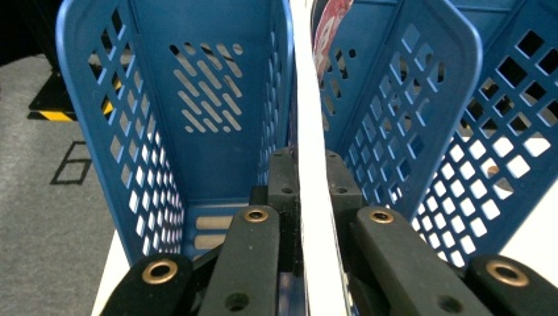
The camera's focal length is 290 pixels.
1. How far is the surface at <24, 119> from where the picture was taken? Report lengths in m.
around 1.196 m
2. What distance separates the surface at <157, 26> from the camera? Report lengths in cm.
around 17.8 cm
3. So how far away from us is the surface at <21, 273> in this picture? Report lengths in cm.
around 84.6 cm
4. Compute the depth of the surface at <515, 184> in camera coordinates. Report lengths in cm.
around 19.3 cm
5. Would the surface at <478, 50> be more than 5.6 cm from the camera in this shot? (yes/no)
yes
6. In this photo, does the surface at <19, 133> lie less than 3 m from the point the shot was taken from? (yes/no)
yes
